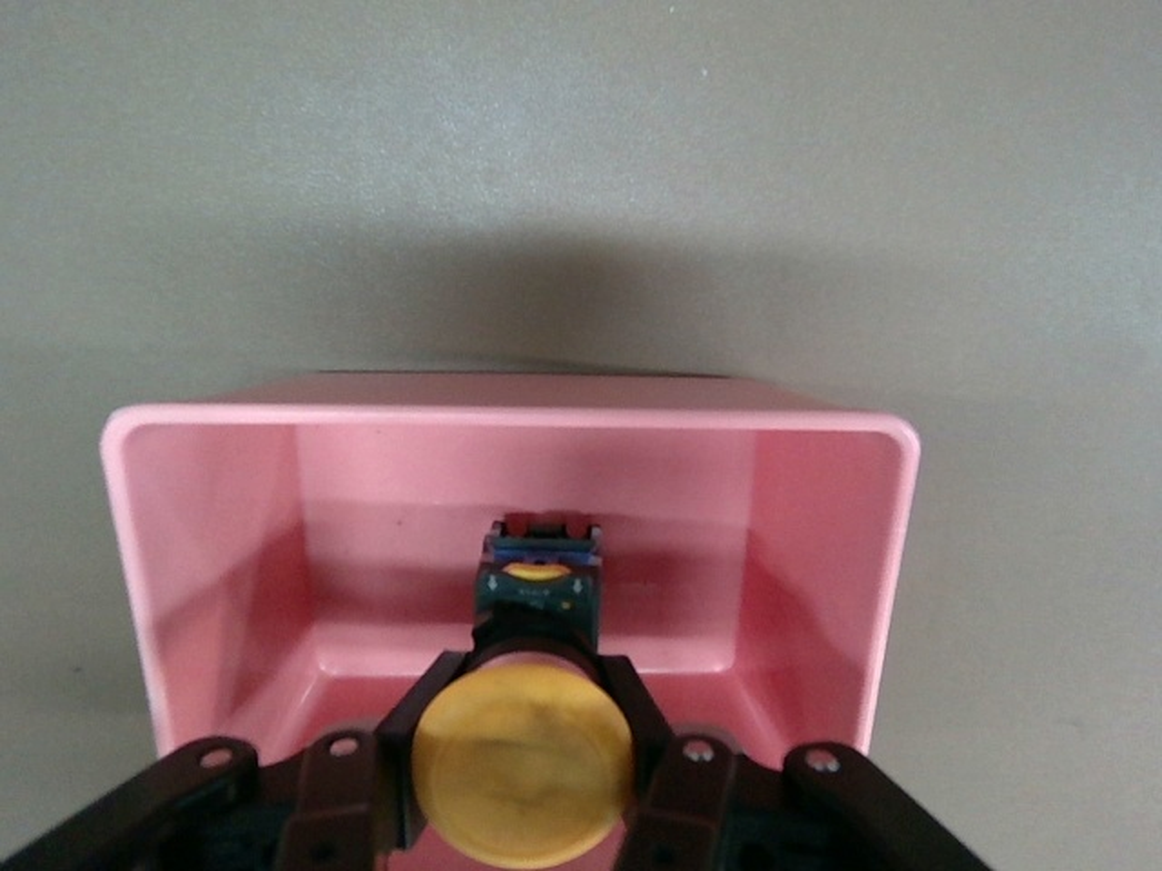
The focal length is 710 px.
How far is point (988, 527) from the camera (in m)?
0.215
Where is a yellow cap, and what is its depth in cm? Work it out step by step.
Pixel: (521, 752)
Endpoints: (413, 766), (630, 766)
Apparent span = 630 - 413 = 217 px
True span ≈ 3.7 cm
Depth = focal length × true span / apparent span = 710 × 3.7 / 217 = 12.1 cm
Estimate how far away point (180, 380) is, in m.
0.186
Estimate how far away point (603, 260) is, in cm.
18.6
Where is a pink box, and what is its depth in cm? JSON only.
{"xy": [304, 518], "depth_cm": 19.7}
